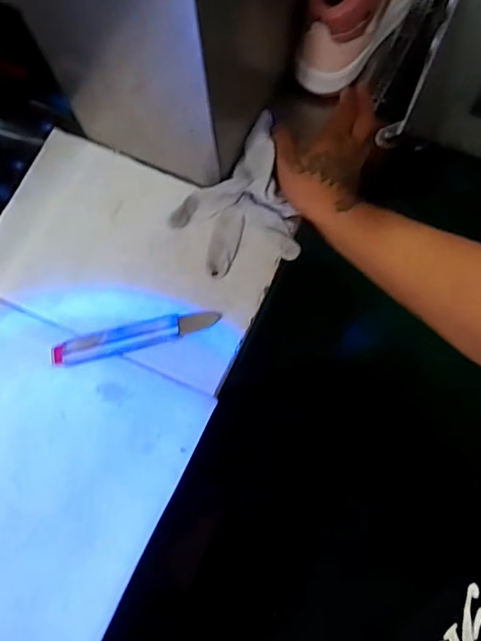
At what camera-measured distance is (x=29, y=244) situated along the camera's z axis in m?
0.526

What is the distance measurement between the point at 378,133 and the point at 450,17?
0.383 meters

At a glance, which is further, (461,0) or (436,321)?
(461,0)

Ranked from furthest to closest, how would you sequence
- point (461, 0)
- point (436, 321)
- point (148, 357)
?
point (461, 0), point (148, 357), point (436, 321)

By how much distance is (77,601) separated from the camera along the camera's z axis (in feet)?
1.479

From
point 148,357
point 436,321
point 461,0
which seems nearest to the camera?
point 436,321

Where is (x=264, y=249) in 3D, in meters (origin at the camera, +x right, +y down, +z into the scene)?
(0.025, -0.074, 0.518)

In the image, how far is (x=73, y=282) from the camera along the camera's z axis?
520 millimetres

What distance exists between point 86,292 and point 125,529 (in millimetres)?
234

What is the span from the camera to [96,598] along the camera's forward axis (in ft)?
1.473

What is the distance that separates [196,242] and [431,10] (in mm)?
1303

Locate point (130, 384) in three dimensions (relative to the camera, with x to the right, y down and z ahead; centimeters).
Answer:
(-10.8, 6.3, 49.4)

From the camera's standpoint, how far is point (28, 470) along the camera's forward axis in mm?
478

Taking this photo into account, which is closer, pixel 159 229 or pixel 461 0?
pixel 159 229

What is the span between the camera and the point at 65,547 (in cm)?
46.3

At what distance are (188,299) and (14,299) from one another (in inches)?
7.12

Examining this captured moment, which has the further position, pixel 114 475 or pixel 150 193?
pixel 150 193

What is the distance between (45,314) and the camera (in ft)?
1.678

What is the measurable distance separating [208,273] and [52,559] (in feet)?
1.012

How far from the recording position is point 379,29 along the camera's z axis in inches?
21.45

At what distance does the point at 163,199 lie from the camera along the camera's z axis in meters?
0.545

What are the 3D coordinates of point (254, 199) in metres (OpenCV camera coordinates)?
(0.015, -0.129, 0.534)

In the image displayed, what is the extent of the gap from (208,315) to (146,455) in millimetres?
147
